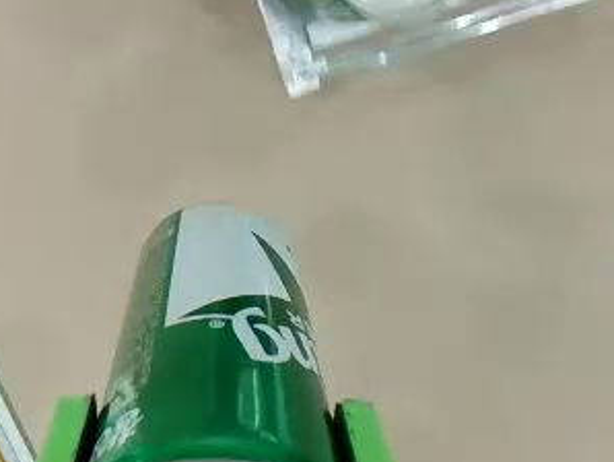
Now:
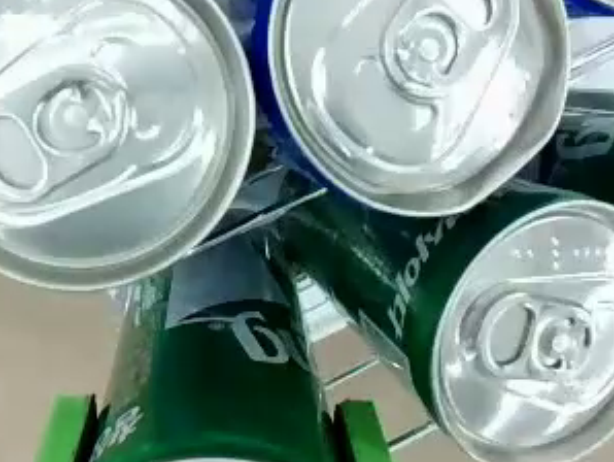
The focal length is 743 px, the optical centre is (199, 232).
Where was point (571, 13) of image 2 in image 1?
out of view
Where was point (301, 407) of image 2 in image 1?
on the gripper
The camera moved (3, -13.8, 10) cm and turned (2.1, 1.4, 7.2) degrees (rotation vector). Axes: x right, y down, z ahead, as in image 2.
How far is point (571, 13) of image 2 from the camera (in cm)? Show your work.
Match in image 1: out of view, so can't triangulate
Depth ≈ 12.3 cm
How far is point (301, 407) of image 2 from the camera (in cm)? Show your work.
Match in image 1: it moves with the camera, so can't triangulate
Depth ≈ 12.5 cm
